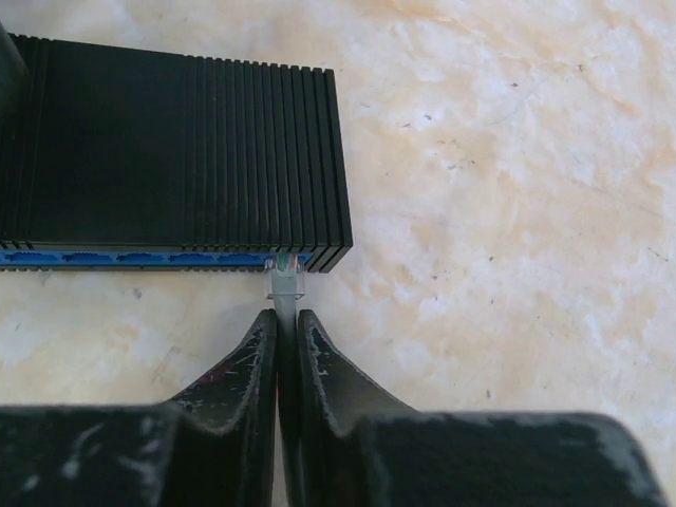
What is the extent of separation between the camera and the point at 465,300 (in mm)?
184

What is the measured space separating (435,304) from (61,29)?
172 mm

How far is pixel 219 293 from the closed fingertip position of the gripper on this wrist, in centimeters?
2.6

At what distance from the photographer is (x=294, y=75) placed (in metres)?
0.152

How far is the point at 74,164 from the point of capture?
12.1cm

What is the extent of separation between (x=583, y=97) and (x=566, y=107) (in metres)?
0.014

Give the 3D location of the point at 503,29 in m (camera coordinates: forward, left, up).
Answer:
(0.234, -0.082, 0.112)

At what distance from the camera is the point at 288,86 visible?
0.495ft

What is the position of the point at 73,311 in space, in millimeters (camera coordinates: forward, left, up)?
(135, 82, -18)

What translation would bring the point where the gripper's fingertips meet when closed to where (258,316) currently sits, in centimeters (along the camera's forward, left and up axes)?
(-0.8, 0.9, 0.2)

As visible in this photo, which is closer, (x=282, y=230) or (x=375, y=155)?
(x=282, y=230)

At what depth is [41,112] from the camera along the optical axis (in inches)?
4.80

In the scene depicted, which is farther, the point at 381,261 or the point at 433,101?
the point at 433,101

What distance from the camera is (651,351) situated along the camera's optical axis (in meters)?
0.209

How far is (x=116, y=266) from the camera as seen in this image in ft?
0.459

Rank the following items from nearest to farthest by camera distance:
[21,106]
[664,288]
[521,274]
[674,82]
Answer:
[21,106] → [521,274] → [664,288] → [674,82]

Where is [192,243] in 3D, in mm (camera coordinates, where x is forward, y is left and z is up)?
(126, 41, 3)

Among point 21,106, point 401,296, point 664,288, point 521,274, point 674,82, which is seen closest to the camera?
point 21,106

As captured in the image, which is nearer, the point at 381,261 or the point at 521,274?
the point at 381,261

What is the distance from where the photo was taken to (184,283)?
149mm

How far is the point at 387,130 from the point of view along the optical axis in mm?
193

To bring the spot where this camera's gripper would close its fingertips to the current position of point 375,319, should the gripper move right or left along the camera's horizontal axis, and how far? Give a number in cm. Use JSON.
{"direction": "right", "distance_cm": 2.9}

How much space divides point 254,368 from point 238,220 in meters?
0.053

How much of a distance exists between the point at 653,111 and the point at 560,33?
0.065 meters

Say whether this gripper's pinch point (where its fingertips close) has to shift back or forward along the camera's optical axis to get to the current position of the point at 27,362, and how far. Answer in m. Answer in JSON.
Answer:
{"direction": "back", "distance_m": 0.021}

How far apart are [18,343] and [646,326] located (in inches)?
9.72
